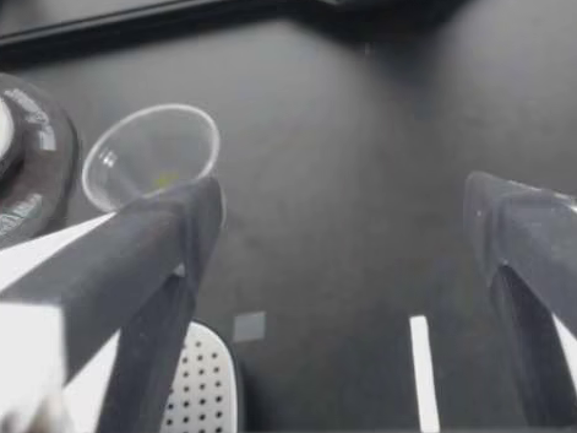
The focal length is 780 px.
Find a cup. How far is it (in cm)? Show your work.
Pixel: (154, 153)
Endpoints: (83, 174), (217, 128)
Span in pixels = sqrt((217 - 83)^2 + (174 - 128)^2) = 142 px
Physical span: about 9.3 cm
Depth = focal length * physical span / span in pixels = 780 * 9.3 / 142 = 51.1 cm
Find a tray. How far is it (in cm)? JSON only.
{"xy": [205, 399], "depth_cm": 43.2}
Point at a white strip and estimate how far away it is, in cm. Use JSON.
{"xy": [422, 373], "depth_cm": 45.1}
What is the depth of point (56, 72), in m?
0.699
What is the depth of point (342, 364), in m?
0.464
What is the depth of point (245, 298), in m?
0.507
